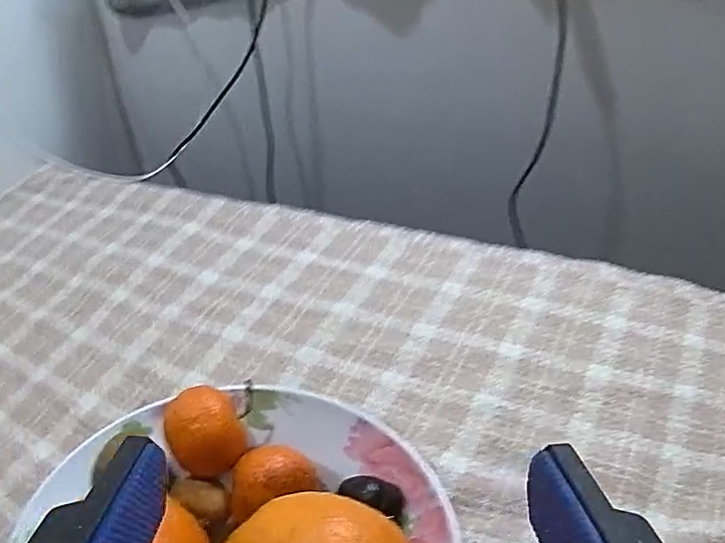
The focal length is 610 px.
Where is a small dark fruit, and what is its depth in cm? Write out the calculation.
Pixel: (374, 486)
Opposite edges: (345, 479), (404, 507)
Span in the image = sqrt((404 - 345)^2 + (507 - 479)^2) = 65 px
Physical span: about 2.4 cm
Depth = focal length * physical span / span in the image = 610 * 2.4 / 65 = 22.5 cm
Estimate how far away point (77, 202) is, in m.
0.50
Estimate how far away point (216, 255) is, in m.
0.41
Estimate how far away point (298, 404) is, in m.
0.26
